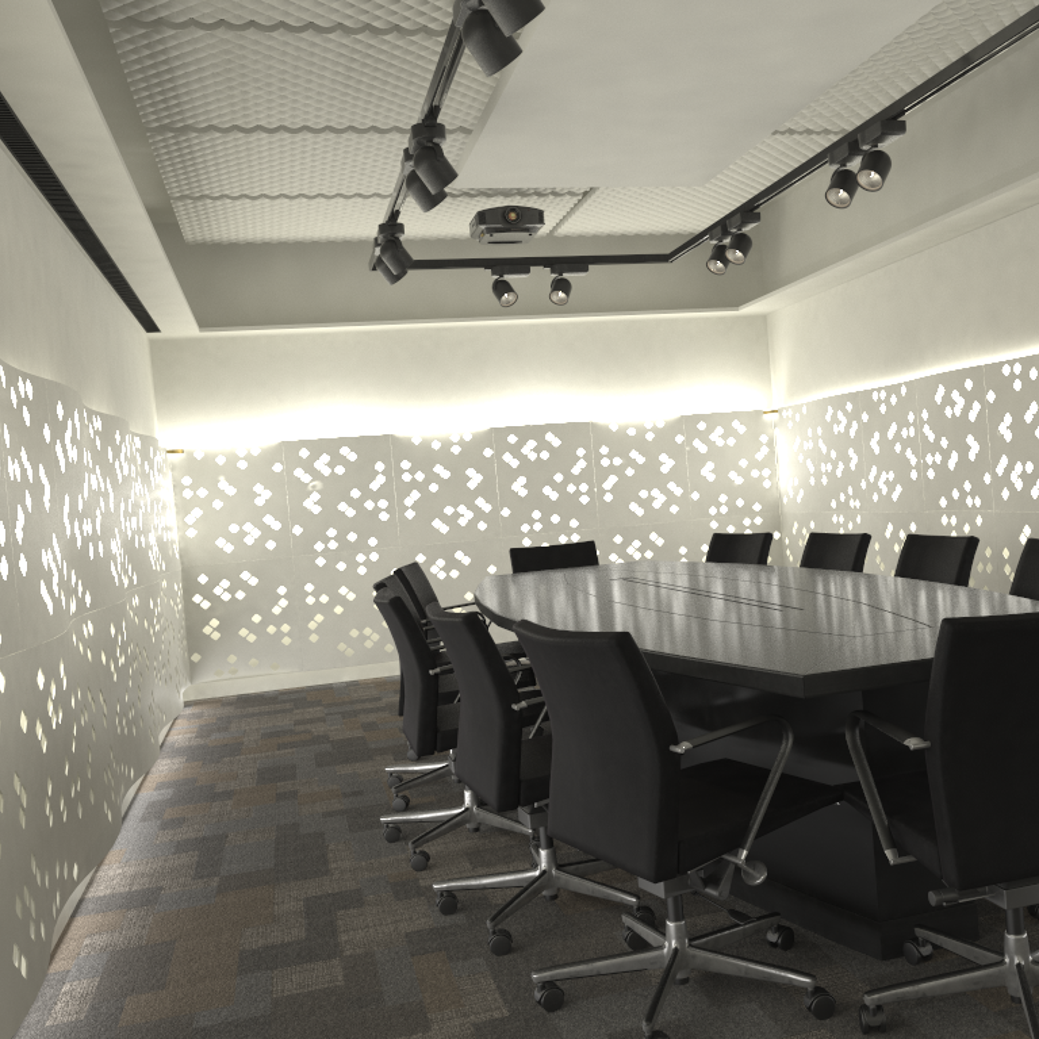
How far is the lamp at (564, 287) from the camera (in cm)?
566.7
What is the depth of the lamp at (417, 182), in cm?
364.0
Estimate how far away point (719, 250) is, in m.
5.083
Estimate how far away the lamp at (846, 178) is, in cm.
401.5
